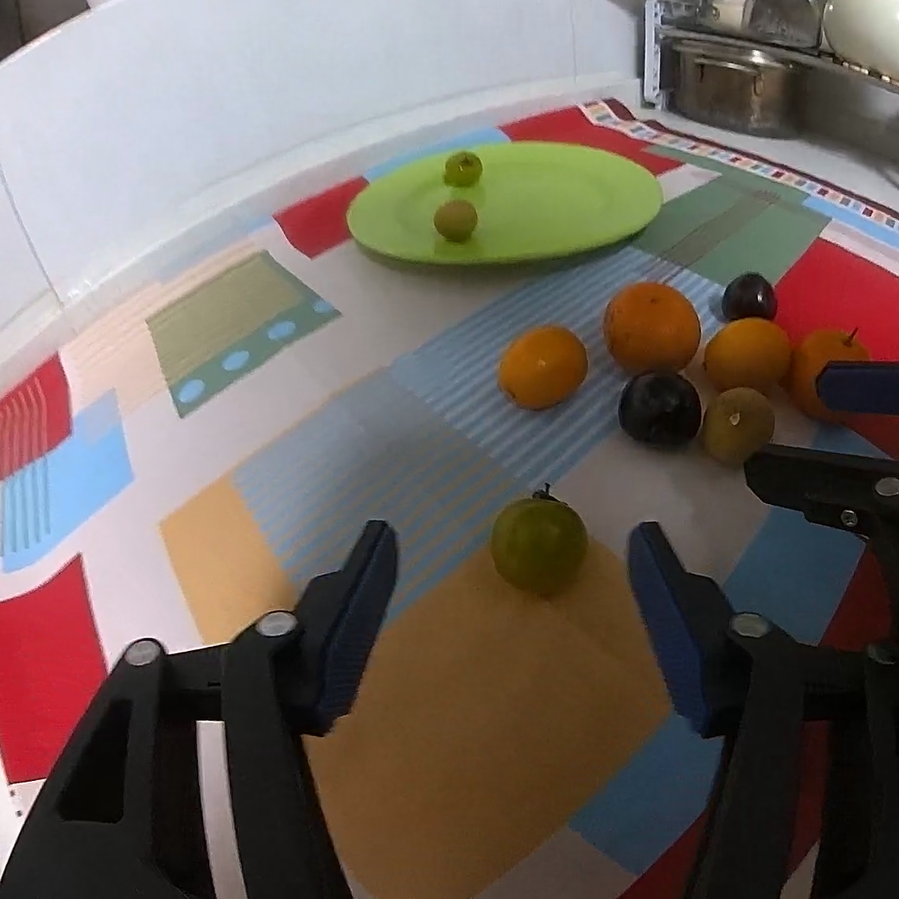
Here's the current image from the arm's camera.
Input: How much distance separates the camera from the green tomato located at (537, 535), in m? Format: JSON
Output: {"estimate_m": 0.133}
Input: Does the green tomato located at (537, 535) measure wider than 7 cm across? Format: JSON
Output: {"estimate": false}
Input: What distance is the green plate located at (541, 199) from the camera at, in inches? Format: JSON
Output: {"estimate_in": 13.2}
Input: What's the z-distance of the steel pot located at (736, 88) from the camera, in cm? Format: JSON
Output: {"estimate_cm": 45.7}
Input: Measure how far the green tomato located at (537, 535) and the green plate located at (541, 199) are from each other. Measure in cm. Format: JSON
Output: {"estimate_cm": 27.6}
